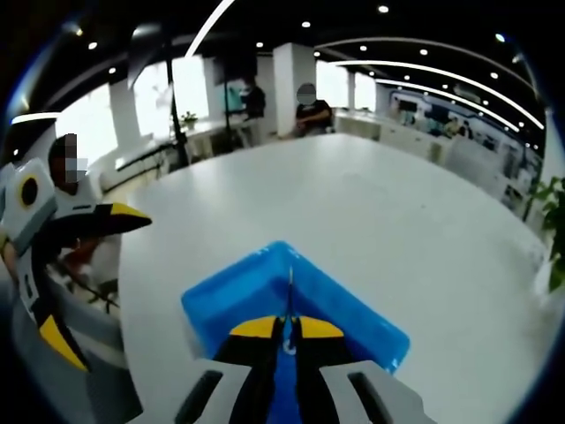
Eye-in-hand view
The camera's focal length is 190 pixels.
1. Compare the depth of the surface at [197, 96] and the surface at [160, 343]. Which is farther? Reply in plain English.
In this photo, of the surface at [197, 96] and the surface at [160, 343], the more distant one is the surface at [197, 96].
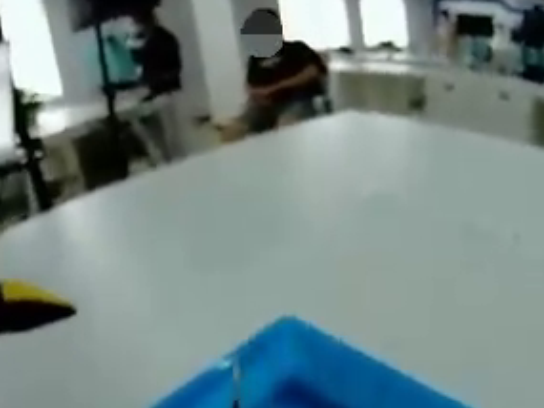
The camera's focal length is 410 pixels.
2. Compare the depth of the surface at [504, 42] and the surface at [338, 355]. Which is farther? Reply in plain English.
In this photo, of the surface at [504, 42] and the surface at [338, 355], the more distant one is the surface at [504, 42].
